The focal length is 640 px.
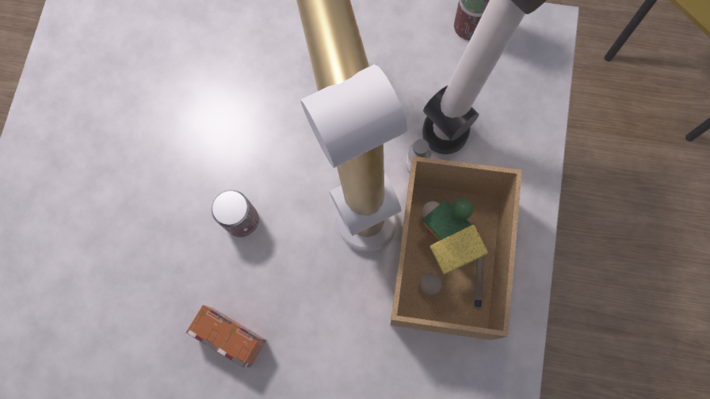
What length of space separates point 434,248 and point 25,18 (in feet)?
6.378

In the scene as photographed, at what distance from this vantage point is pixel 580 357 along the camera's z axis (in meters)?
1.956

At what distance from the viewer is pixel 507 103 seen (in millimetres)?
1371

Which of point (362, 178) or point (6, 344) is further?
point (6, 344)

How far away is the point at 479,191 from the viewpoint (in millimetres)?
1304

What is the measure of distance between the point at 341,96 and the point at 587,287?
1532 millimetres

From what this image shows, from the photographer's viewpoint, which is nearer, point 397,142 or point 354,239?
point 354,239

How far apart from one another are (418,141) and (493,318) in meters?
0.367

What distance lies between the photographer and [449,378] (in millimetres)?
1234

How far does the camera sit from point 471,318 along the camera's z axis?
1.257m

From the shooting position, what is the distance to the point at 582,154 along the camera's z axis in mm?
2117

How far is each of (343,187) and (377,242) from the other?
311 mm

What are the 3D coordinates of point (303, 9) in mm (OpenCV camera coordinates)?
(-68, -249, 832)

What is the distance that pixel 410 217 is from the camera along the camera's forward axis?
1.314m

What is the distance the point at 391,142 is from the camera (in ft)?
4.459

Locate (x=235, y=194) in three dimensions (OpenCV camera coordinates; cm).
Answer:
(-23.1, -1.0, 122.9)

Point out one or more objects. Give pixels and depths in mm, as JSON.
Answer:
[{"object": "sponge", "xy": [459, 249], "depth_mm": 1141}, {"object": "can", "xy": [234, 213], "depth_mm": 1219}, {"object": "ball", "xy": [462, 209], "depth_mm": 1162}, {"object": "box", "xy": [226, 336], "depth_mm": 1193}]

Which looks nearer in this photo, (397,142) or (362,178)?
(362,178)
